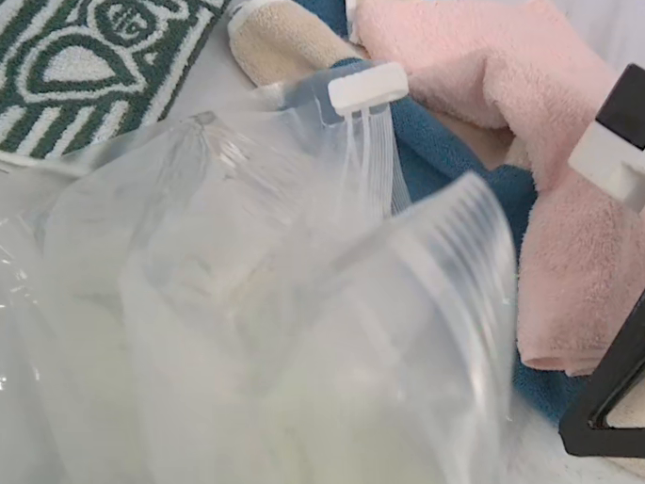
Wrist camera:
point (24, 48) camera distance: 37.9 centimeters
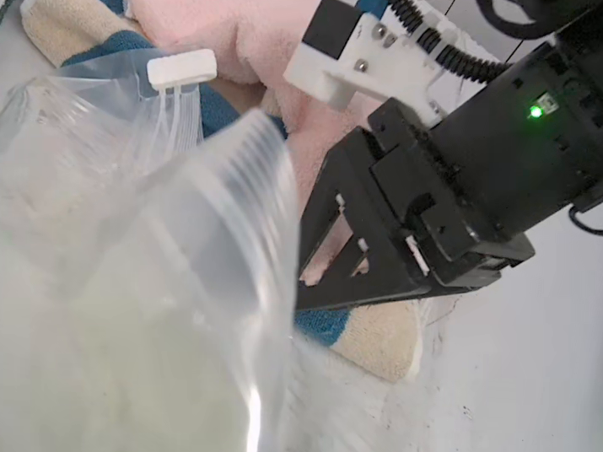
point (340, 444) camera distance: 32.6 centimeters
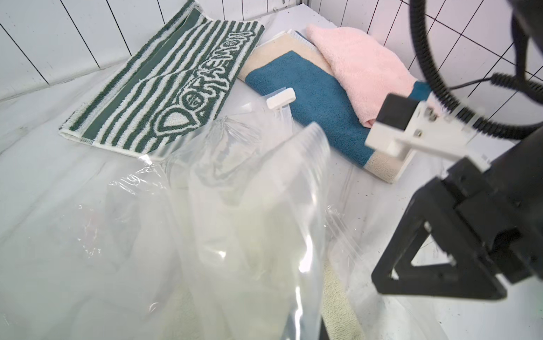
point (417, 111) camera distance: 16.3 centimeters
